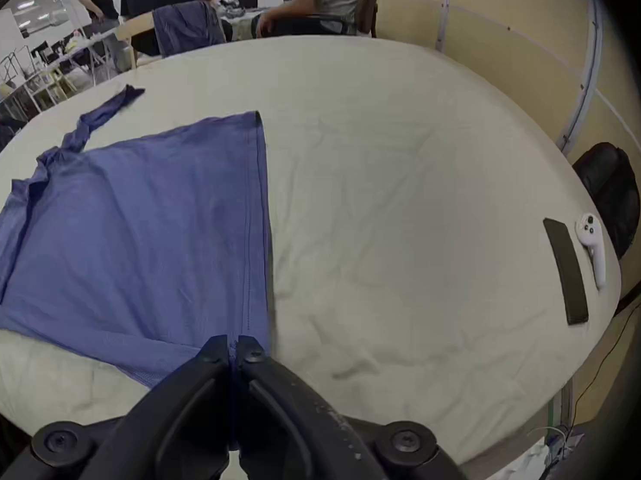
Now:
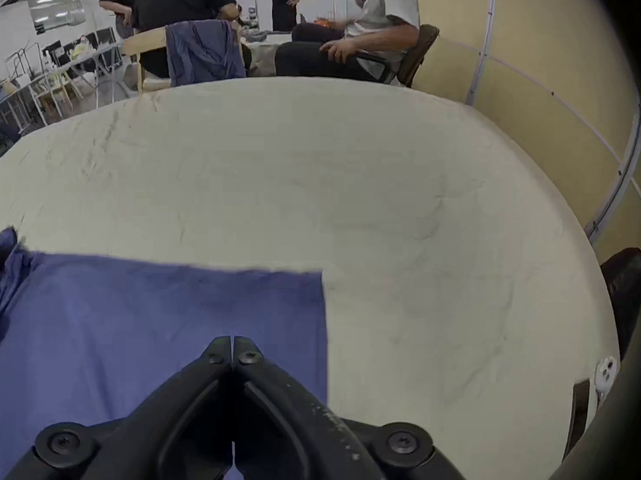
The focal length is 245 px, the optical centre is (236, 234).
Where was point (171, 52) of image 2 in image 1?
[159, 32]
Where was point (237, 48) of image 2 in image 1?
[217, 23]
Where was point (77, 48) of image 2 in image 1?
[70, 41]
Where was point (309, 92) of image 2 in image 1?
[272, 45]
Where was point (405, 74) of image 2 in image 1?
[369, 29]
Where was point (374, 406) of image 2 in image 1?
[300, 175]
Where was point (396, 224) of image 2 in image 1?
[320, 98]
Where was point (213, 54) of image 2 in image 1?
[196, 29]
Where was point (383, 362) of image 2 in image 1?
[305, 154]
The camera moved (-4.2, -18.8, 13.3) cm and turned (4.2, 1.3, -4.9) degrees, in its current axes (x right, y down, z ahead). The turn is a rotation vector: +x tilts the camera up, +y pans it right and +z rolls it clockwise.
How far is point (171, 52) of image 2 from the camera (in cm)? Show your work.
Match in image 1: (159, 32)
Lens distortion: too large to triangulate
Depth ≈ 82.2 cm
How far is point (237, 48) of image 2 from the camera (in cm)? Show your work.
Match in image 1: (217, 23)
Lens distortion: too large to triangulate
Depth ≈ 98.5 cm
